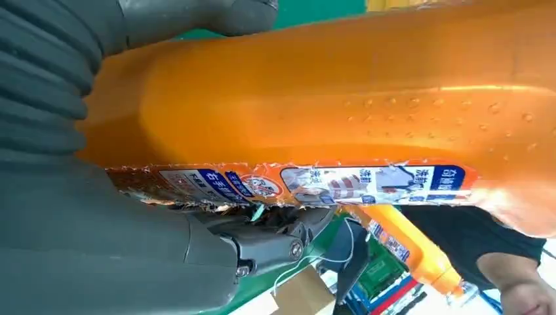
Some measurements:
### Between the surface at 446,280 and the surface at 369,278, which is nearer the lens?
The surface at 446,280

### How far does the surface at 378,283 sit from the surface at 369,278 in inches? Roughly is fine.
3 in

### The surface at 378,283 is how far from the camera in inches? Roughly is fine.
99 in

